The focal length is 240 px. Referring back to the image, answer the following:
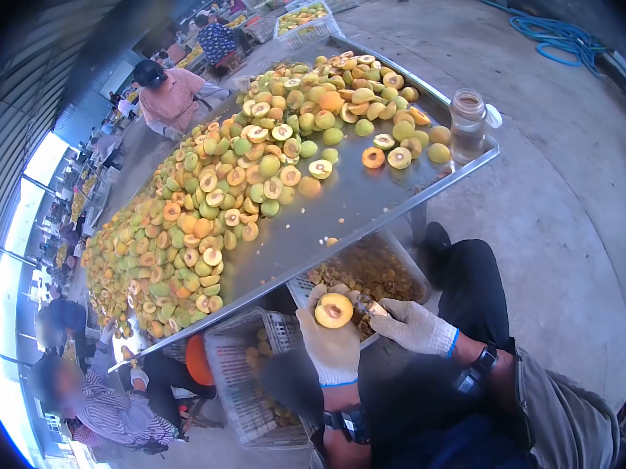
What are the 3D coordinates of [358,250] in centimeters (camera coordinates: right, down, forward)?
(17.8, 6.2, 94.0)

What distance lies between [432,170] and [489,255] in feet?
0.902

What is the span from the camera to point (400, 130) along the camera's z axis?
0.593m

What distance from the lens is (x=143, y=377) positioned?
749 mm

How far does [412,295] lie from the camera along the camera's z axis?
0.751 m

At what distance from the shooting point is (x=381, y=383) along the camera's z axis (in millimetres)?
448

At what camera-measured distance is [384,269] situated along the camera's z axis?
2.698 feet

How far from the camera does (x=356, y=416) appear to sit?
0.922 ft

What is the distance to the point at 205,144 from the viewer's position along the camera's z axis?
70.3 cm

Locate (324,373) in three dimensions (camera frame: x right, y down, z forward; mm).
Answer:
(16, 220, 337)

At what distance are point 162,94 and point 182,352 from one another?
5.368 feet

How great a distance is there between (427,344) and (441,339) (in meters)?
0.024

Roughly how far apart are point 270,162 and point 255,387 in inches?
38.57

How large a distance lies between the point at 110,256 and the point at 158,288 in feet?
1.518

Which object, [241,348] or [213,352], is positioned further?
[241,348]

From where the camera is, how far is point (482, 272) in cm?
37.7

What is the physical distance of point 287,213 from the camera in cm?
72.8

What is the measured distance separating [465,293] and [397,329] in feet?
0.543

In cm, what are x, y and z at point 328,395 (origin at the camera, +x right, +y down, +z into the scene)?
(2.4, 27.0, 33.8)
